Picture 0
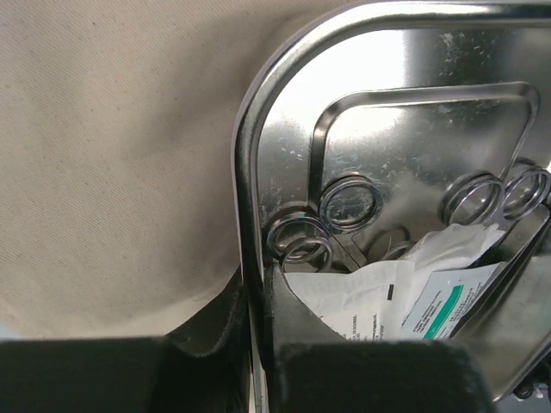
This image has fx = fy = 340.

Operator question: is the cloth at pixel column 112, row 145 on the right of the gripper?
No.
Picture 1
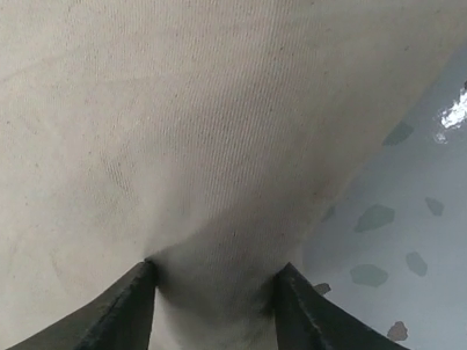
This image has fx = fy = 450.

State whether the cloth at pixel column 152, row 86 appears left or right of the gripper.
left
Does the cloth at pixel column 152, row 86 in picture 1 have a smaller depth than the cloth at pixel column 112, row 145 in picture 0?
No.
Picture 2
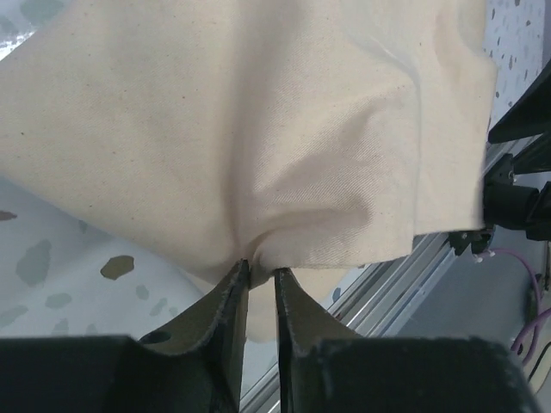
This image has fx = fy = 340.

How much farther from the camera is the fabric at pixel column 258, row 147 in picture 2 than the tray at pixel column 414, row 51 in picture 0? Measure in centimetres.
3.8
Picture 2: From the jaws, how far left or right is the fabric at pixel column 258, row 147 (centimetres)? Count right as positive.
-0.2
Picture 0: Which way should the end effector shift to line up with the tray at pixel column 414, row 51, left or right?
right
